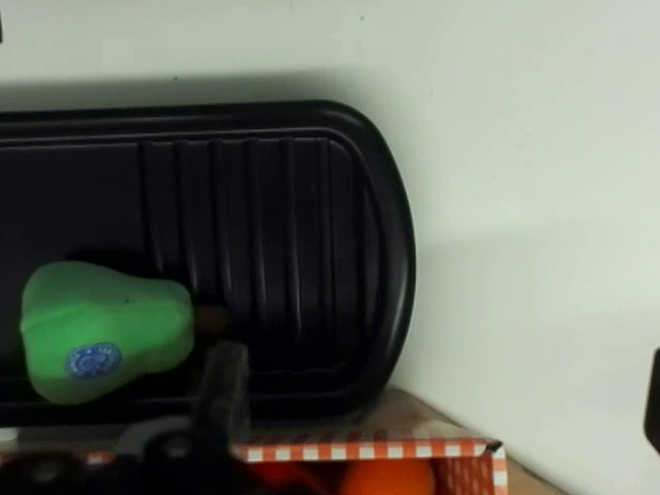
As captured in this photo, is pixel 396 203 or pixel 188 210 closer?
pixel 396 203

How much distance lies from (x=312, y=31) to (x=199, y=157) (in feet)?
0.272

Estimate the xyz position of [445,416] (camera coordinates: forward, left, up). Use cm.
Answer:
(39.7, -6.2, -9.0)

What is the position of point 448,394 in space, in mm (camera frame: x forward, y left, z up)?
(396, -63, -78)

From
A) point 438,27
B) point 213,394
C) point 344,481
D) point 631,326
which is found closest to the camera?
point 213,394

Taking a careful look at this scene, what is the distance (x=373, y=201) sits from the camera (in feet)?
1.154

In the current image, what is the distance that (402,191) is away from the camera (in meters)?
0.351

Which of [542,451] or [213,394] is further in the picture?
[542,451]

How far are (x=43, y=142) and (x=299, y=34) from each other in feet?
0.444

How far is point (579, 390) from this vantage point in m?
0.397

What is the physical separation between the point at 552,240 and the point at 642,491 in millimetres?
148

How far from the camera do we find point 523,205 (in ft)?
1.256

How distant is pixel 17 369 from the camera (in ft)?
1.270

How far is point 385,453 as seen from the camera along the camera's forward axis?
27.9cm

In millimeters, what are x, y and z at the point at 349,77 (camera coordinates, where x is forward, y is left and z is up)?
(372, -9, 84)

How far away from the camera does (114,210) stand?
0.376m

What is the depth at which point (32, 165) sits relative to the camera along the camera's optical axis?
373 mm

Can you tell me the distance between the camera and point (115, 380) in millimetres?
337

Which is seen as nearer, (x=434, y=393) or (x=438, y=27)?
(x=438, y=27)

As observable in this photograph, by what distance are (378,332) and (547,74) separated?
15.1 cm

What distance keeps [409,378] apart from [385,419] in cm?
4.7

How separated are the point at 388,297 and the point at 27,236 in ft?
0.613

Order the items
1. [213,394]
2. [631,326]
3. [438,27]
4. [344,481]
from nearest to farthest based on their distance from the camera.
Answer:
1. [213,394]
2. [344,481]
3. [438,27]
4. [631,326]
